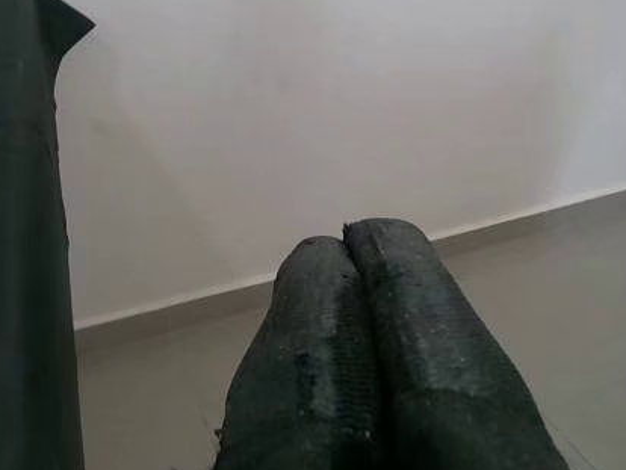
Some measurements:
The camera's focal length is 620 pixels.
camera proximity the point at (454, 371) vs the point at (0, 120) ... the point at (454, 371)
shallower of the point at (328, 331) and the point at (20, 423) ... the point at (328, 331)
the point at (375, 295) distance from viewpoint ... 7.6 cm
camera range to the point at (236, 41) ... 87.6 cm
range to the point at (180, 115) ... 90.6 cm
